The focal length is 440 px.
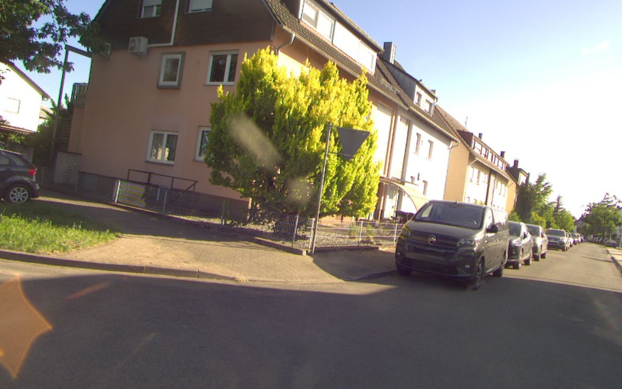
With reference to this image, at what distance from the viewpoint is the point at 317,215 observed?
42.0ft

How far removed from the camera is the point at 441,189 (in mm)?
32643

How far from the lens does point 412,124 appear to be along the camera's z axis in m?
26.7

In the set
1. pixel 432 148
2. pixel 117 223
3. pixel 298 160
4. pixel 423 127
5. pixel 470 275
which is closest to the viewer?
pixel 470 275

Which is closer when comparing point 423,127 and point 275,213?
point 275,213

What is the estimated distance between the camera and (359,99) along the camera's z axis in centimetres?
1283

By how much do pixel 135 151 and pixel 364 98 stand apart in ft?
36.9

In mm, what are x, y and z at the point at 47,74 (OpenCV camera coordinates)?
(-9510, -4174, 17010)

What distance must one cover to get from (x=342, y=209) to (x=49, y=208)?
7.38 m

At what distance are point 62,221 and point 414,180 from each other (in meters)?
21.6

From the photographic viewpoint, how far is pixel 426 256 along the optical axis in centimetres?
917

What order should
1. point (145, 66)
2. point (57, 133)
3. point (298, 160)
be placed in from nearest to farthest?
point (298, 160) → point (145, 66) → point (57, 133)

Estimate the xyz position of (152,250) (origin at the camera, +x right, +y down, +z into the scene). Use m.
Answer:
(-2.94, 1.01, 8.61)

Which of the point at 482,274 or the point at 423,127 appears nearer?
the point at 482,274

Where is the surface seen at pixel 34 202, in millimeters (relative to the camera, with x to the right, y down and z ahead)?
(-7569, 202, 12949)

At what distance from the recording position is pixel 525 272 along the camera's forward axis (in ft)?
46.7

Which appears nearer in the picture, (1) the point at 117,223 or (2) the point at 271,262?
(2) the point at 271,262

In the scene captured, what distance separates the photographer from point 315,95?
459 inches

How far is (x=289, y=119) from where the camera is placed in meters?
10.8

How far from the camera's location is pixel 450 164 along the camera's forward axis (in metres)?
39.2

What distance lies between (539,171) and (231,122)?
62909mm

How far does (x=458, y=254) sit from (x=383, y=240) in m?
7.66

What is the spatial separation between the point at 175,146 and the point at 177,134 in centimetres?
68
